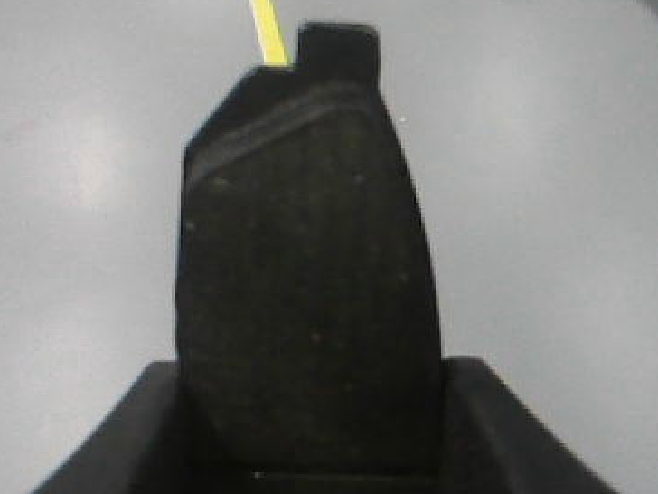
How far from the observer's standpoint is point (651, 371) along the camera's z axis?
56.34 inches

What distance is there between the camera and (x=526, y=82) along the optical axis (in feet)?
6.865

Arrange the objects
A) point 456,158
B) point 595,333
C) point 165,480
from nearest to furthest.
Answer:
point 165,480 → point 595,333 → point 456,158

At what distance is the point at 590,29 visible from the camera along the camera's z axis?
7.497ft

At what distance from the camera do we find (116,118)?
1.989 m

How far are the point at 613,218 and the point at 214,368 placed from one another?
1.694 m

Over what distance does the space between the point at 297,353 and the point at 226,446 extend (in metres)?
0.015

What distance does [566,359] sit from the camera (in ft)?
4.766

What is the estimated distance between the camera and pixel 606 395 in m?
1.397

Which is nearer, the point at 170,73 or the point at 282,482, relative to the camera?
the point at 282,482

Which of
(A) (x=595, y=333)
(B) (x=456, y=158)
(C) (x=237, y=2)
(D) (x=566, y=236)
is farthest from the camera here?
(C) (x=237, y=2)

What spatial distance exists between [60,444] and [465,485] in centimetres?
131.3

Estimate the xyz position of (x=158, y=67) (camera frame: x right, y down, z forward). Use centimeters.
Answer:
(-41.8, -43.7, 215.6)

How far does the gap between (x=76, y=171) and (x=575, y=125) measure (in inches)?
42.40

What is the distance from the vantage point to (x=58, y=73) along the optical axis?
214.1 centimetres

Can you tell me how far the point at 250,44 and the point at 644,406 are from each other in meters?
1.326

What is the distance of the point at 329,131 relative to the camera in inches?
4.46

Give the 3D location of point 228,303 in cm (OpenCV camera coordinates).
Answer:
(-1.3, 0.7, 11.7)

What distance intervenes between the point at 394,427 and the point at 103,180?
1770 mm

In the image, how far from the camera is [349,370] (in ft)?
0.388

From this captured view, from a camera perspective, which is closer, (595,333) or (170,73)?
(595,333)

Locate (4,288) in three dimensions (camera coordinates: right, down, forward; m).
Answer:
(-0.575, 0.073, 1.585)

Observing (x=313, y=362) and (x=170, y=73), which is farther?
(x=170, y=73)
